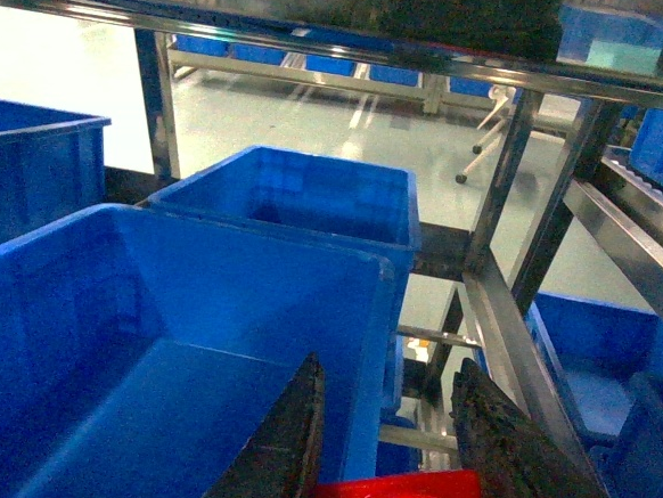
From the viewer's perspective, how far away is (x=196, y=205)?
65.9 centimetres

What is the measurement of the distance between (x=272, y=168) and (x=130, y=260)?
46.2 cm

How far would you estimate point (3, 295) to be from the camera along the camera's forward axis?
0.380m

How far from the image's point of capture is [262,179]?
941 millimetres

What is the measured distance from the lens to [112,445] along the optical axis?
1.360ft

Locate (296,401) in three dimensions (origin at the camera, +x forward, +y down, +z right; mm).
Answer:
(80, 27, -6)

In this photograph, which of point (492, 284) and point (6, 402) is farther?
point (492, 284)

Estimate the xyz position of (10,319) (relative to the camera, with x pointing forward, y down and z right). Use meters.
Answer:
(0.391, 0.060, -0.272)

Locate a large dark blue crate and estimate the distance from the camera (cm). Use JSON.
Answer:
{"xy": [147, 360], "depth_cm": 51.6}

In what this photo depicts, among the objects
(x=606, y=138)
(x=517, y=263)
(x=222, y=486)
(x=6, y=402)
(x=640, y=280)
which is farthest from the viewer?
(x=517, y=263)

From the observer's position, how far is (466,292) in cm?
87.1

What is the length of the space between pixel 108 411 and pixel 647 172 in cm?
89.1

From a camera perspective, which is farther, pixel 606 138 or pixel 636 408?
pixel 606 138

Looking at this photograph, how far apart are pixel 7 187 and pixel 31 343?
440 mm

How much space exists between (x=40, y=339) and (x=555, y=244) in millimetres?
827

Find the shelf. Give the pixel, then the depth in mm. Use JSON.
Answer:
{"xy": [510, 326], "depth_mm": 691}

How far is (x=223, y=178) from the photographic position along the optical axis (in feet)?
2.501

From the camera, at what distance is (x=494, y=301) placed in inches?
30.97

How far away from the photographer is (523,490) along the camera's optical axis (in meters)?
0.064
